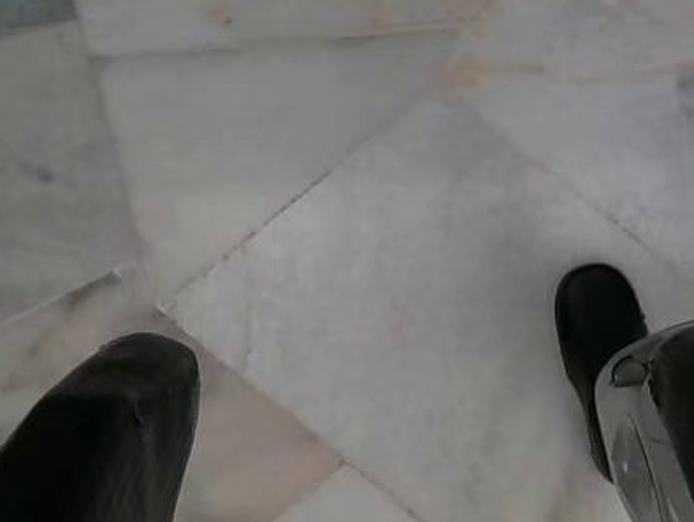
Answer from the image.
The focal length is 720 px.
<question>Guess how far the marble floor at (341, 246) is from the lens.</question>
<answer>The depth is 0.657 meters.</answer>
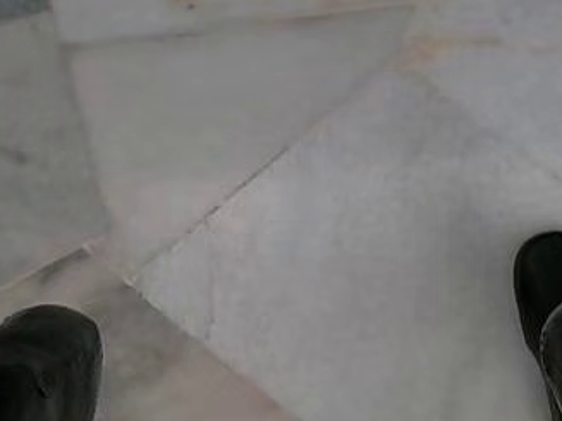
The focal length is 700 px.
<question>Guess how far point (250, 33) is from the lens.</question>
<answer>The depth is 0.672 meters.</answer>
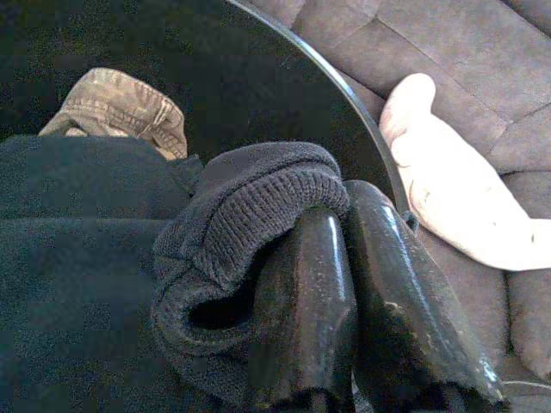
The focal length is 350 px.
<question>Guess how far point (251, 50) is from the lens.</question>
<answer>The depth is 0.232 meters.</answer>
